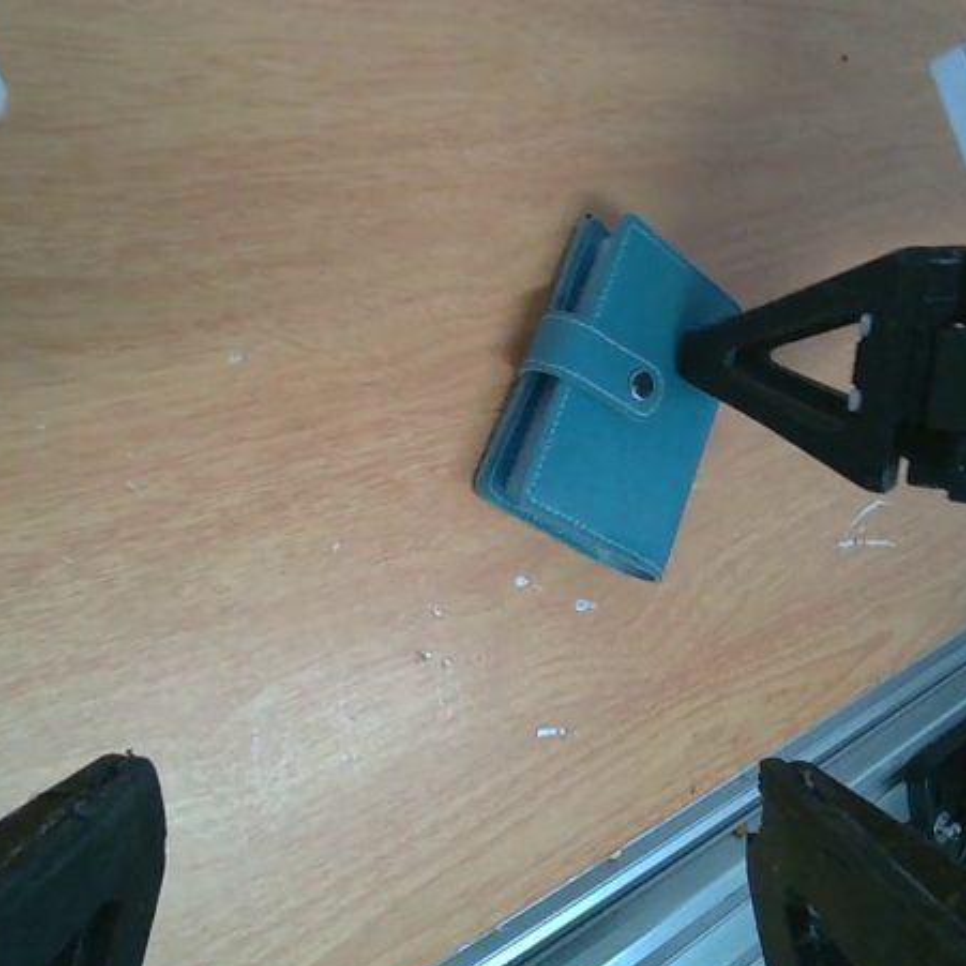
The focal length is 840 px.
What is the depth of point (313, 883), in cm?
24.6
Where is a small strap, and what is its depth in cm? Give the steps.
Position in the image: (572, 352)
Edge pixels: (589, 391), (609, 339)
Span in the image = sqrt((609 - 589)^2 + (391 - 339)^2) = 56 px
Real span ≈ 1.8 cm
Depth = focal length * real span / span in the image = 840 * 1.8 / 56 = 27.0 cm
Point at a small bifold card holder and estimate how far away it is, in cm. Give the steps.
Position in the image: (596, 448)
Edge pixels: (563, 540), (679, 256)
Span in the image = sqrt((679 - 563)^2 + (540 - 256)^2) = 307 px
Real span ≈ 10.4 cm
Depth = focal length * real span / span in the image = 840 * 10.4 / 307 = 28.5 cm
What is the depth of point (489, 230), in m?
0.268
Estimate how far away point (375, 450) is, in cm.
25.0
